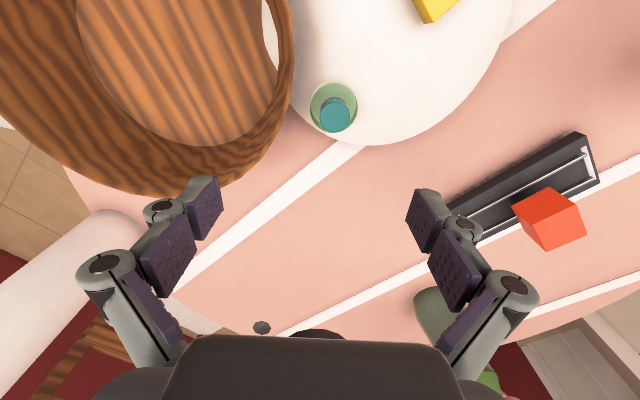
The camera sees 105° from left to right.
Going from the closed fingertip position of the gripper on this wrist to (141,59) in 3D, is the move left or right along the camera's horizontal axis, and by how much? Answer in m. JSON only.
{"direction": "left", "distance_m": 0.216}

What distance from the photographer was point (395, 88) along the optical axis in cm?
31.0

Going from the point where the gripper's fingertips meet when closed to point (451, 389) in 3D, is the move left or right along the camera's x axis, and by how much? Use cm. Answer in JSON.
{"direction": "right", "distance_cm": 1.6}

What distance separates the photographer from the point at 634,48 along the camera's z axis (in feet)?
1.00

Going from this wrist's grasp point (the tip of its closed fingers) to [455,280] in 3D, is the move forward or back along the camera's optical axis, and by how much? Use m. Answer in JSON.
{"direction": "back", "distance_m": 0.045}

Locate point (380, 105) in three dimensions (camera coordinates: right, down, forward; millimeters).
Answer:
(79, -123, 322)

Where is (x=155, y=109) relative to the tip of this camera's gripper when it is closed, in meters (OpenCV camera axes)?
(-0.217, -0.120, 0.189)

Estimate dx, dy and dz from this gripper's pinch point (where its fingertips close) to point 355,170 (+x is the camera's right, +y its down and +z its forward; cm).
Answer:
(6.0, -4.7, 26.4)

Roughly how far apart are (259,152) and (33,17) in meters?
0.27

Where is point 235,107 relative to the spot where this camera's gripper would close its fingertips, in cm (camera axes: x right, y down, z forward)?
(-11.1, -12.2, 18.8)

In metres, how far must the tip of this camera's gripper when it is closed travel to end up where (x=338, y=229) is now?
0.34

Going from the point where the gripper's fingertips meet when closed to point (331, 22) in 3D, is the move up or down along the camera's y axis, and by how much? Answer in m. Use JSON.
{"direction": "up", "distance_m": 0.196}

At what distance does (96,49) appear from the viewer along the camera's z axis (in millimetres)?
296

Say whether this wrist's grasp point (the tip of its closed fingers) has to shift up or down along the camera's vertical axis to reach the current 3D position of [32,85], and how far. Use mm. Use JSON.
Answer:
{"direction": "up", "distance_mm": 118}

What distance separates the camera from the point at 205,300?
604 mm

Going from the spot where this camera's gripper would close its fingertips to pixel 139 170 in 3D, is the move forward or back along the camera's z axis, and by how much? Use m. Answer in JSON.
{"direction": "forward", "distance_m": 0.159}

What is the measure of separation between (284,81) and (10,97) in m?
0.26

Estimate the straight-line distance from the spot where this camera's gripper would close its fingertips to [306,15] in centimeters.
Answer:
24.1

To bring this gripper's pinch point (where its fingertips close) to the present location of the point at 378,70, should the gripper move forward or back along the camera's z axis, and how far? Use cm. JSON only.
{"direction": "forward", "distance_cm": 15.9}

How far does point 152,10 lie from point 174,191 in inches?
8.12
